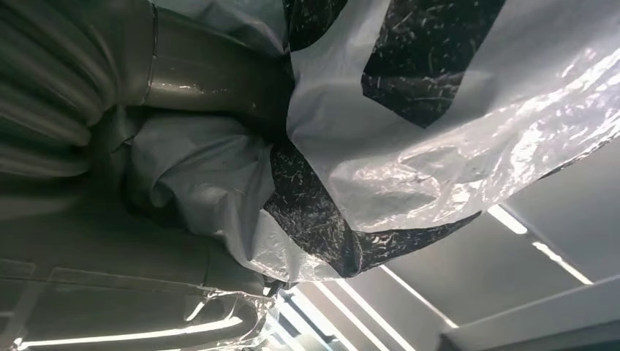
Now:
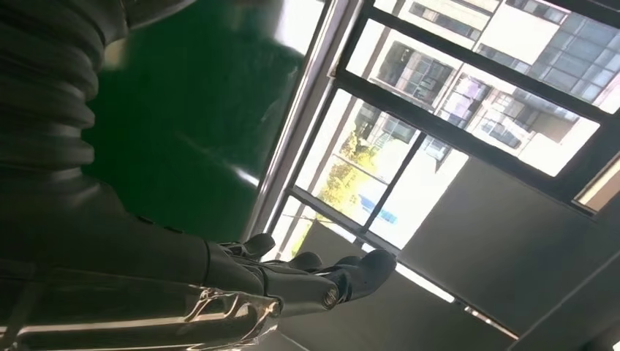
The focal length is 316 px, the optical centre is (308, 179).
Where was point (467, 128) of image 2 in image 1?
out of view
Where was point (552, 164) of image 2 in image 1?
out of view
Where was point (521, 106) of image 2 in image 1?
out of view
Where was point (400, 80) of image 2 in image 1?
out of view
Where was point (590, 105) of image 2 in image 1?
out of view
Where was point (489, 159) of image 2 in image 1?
out of view
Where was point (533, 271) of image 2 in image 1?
out of view
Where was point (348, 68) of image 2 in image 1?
out of view
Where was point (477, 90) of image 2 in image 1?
out of view
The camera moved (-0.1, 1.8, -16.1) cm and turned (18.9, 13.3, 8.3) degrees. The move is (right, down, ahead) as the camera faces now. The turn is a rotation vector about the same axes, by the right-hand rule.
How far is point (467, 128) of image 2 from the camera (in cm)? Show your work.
In image 1: out of view, so can't triangulate
Estimated depth ~ 275.2 cm
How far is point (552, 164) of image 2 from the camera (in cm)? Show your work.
In image 1: out of view, so can't triangulate
Estimated depth ~ 254.4 cm
